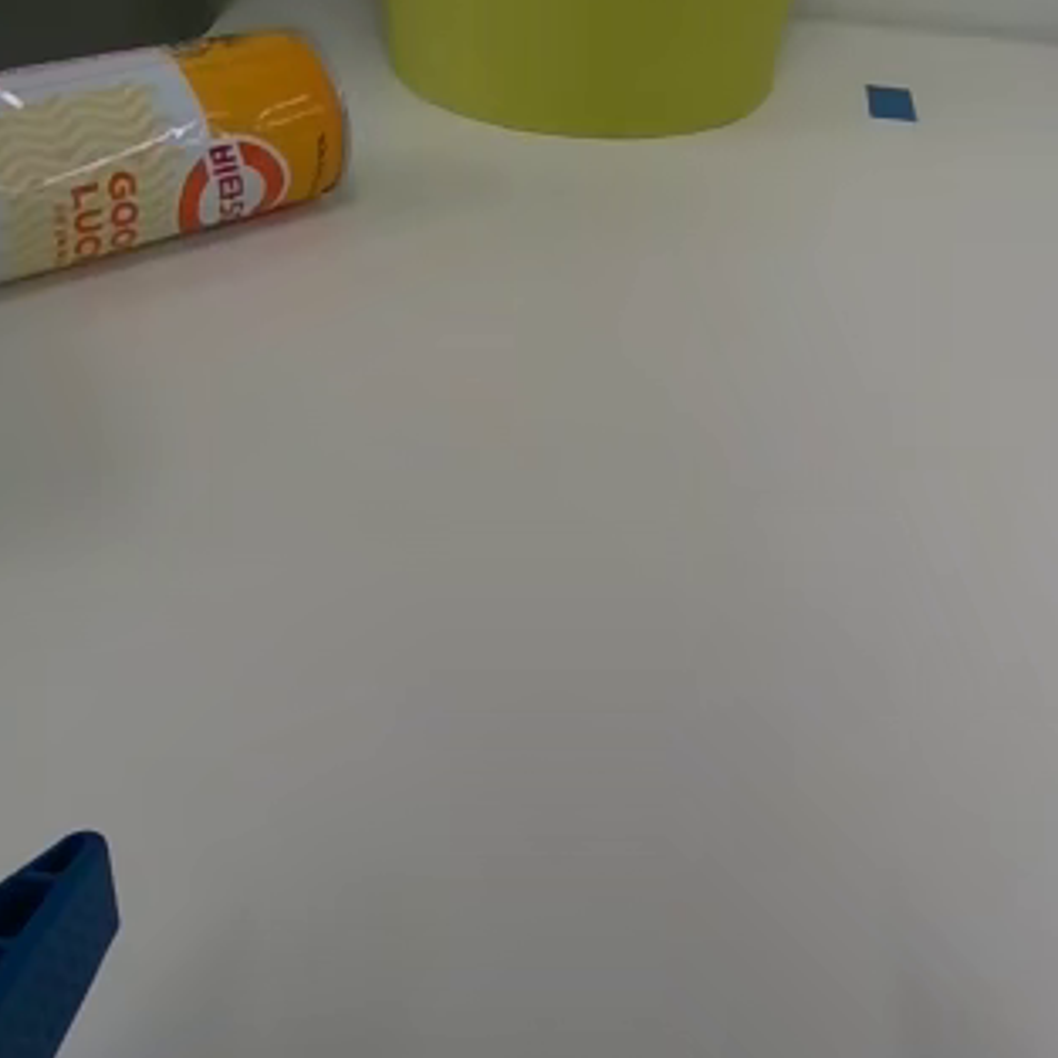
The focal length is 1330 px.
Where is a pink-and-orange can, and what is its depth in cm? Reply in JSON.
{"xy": [99, 170], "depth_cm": 35.7}
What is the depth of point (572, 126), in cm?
48.8
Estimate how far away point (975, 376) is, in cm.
36.9
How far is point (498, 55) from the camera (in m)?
0.477
